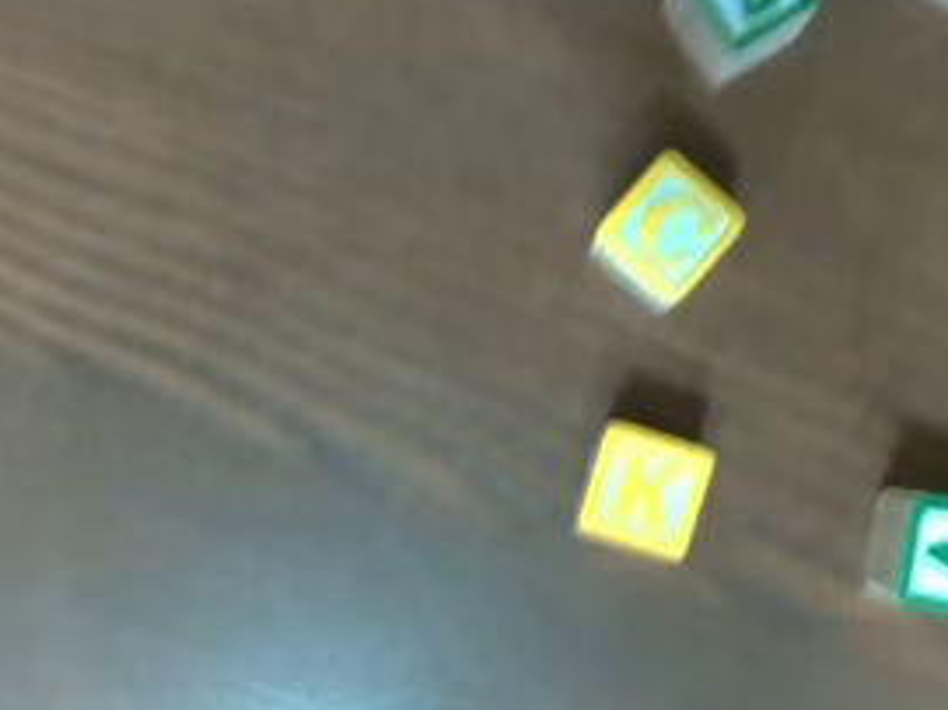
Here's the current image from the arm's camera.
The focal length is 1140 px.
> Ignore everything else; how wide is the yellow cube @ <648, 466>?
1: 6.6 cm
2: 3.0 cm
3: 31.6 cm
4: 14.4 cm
2
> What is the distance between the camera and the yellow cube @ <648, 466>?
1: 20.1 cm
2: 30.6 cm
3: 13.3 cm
2
